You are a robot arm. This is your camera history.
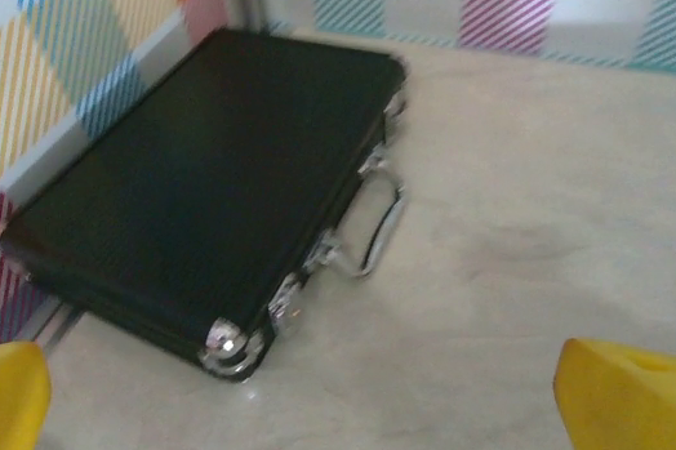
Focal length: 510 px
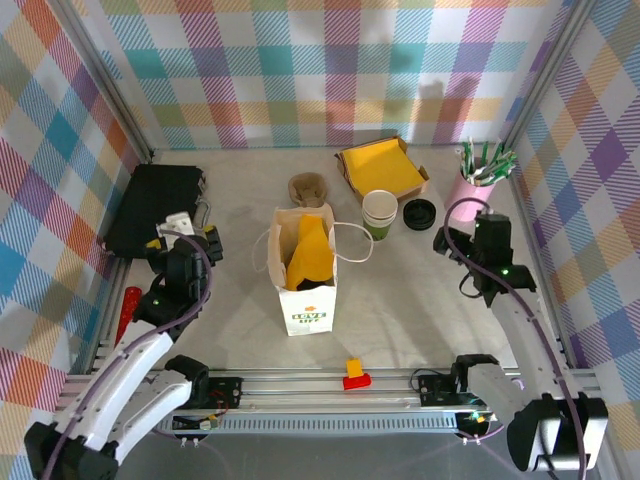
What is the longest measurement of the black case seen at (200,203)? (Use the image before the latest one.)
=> About 306 millimetres
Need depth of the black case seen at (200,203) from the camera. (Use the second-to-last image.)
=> About 343 millimetres
